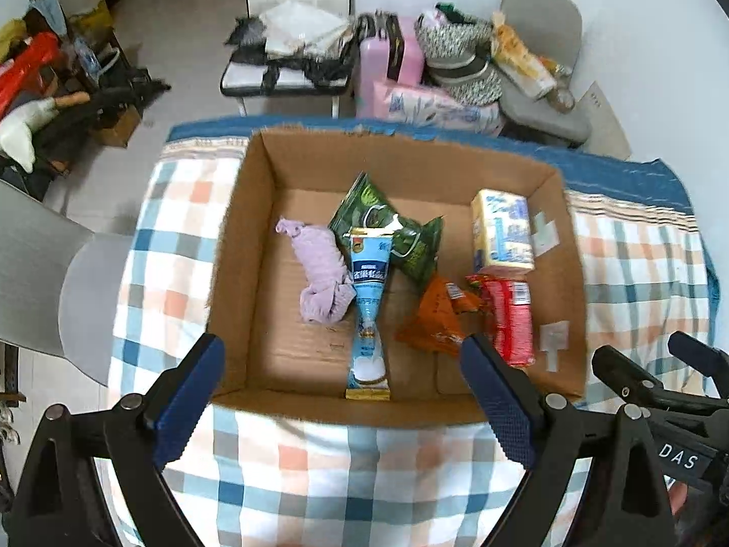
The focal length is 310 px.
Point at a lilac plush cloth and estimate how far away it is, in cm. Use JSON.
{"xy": [325, 299], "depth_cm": 28.9}
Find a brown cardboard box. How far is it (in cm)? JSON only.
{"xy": [286, 365], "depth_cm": 30.5}
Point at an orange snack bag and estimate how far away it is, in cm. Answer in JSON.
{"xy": [435, 328], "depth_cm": 28.1}
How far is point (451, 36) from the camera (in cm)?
76.3
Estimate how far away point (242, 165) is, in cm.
27.0
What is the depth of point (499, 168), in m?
0.306
